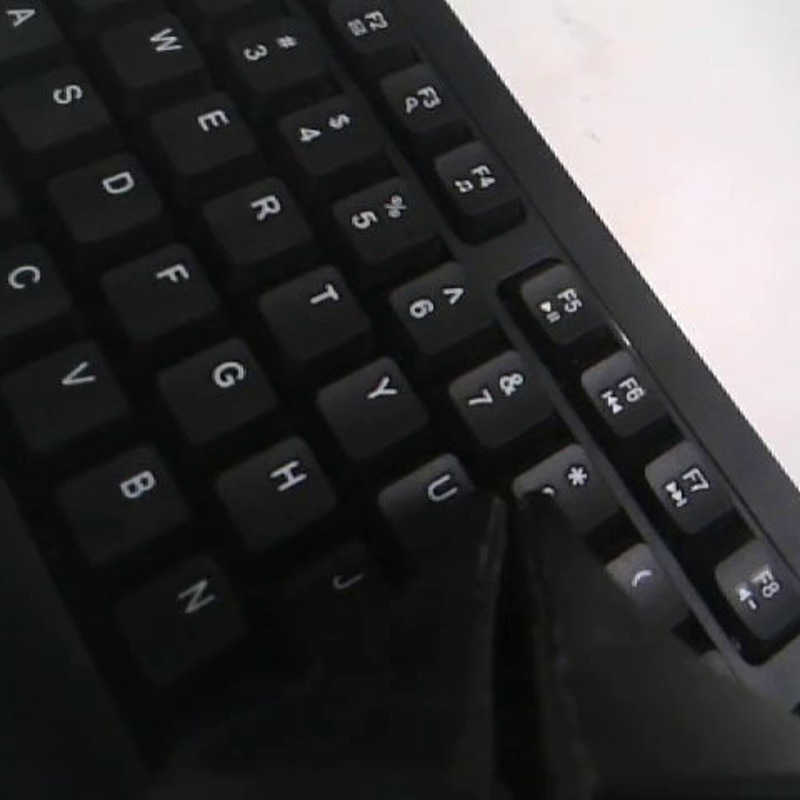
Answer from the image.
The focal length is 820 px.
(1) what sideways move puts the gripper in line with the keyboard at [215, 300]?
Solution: 4.6 cm to the left
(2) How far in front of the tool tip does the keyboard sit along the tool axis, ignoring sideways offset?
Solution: 2.8 cm
